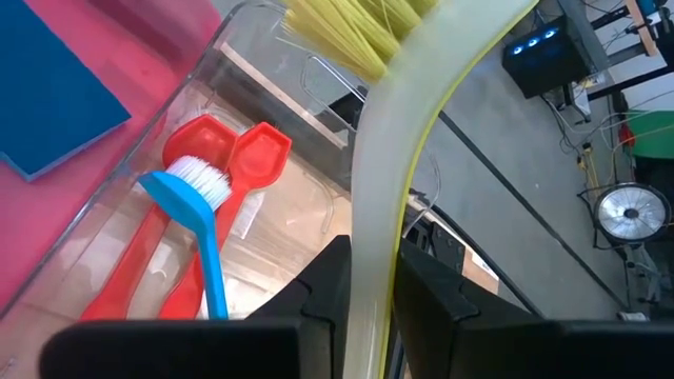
**Question:** Estimate the camera's range to point [382, 302]. In cm, please. Reply in plain English.
**Answer:** 9.1 cm, roughly.

**Question:** From where the camera stands, is point [407, 101] or point [112, 30] closer? Reply in plain English.
**Answer:** Point [407, 101] is closer.

**Question:** Judging by depth only, is point [145, 177] nearer to the viewer than point [549, 306]? (yes/no)
**Answer:** Yes.

**Question:** I want to know how far point [115, 277] is from the camera. In cm, please. Reply in plain English.
**Answer:** It's roughly 18.6 cm from the lens.

**Question:** What is the distance between the camera and point [569, 90]? In cm, please. Reply in plain English.
**Answer:** It's 313.7 cm away.

**Question:** Say how far point [145, 177] is from point [569, 90]. In cm, please. Reply in plain English.
**Answer:** It comes to 381.8 cm.

